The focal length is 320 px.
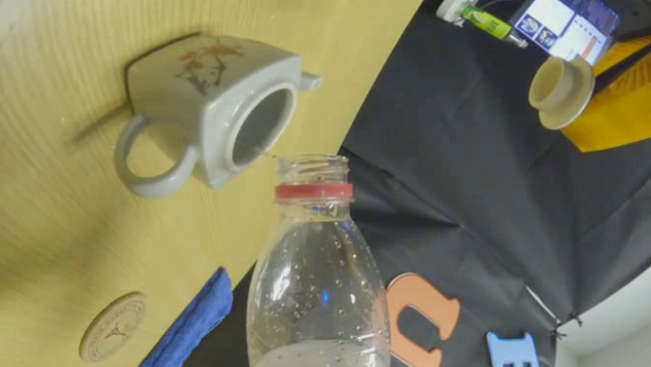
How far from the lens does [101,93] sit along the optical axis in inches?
4.37

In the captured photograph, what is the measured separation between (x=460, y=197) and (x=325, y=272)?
1.11 m

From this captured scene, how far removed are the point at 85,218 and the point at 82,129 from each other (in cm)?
7.1

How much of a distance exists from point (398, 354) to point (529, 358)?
2.534ft

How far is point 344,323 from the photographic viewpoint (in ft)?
0.30

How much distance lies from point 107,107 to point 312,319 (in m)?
0.14

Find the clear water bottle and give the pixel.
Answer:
[318,325]

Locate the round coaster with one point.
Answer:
[114, 325]

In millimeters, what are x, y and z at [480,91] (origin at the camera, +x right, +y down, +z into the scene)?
(515, -385, 936)

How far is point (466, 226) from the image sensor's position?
114.8cm

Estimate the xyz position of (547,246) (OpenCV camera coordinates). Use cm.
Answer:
(94.8, 24.2, 105.6)

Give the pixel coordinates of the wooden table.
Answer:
(22,218)

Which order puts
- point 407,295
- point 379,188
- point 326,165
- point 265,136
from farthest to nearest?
point 379,188 > point 407,295 > point 265,136 > point 326,165

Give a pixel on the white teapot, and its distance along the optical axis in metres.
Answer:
(209,115), 0.105 metres

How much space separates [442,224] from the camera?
1.18 meters

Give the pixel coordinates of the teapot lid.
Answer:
(561,90)

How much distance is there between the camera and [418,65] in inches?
36.25

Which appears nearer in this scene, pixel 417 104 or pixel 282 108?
pixel 282 108

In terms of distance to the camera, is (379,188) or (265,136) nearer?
(265,136)

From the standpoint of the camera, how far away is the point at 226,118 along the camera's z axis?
0.11 meters

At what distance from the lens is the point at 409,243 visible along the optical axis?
102.2 cm

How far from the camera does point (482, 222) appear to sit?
3.654ft
